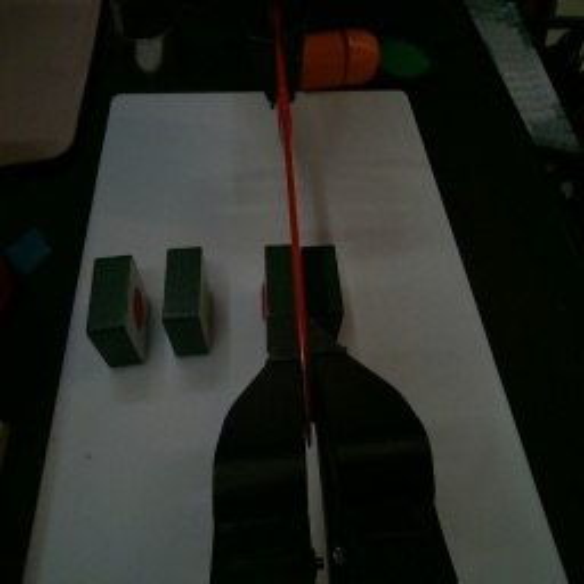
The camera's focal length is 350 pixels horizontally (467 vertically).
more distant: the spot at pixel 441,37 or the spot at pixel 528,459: spot at pixel 441,37
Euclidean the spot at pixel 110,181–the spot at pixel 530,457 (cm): 32
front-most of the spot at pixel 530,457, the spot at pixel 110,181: spot at pixel 530,457
